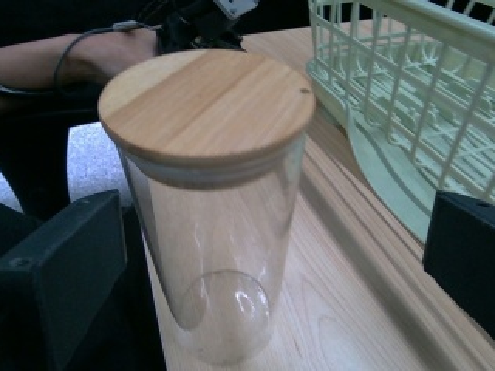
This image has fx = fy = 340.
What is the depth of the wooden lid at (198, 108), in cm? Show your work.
Actual size ≈ 6.4 cm
Endpoints: (100, 119), (313, 97)
Size in pixels = √((313 - 100)² + (119 - 97)²) = 214 px
Depth = focal length · actual size / size in pixels = 340 · 6.4 / 214 = 10.2 cm
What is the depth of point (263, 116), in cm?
9.8
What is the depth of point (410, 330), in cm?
20.7
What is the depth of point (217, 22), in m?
0.303
